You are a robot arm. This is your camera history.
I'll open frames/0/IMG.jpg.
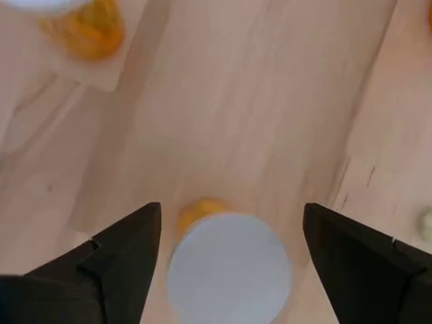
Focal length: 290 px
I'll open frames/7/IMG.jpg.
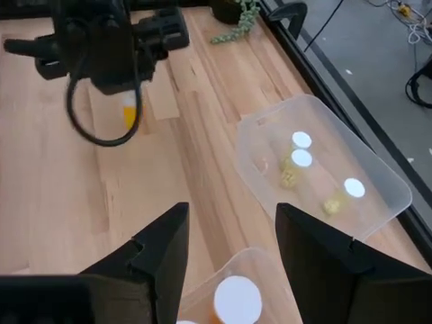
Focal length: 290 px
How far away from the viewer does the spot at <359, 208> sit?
Around 41.7 cm.
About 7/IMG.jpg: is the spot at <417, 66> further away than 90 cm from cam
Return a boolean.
True
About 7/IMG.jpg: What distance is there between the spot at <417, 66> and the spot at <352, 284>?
Roughly 267.8 cm.
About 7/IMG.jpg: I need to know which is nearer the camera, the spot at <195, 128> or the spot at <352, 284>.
It looks like the spot at <352, 284> is nearer.
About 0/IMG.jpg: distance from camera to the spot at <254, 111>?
The depth is 16.8 cm.
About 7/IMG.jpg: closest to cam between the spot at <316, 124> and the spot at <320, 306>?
The spot at <320, 306>, by the look of it.
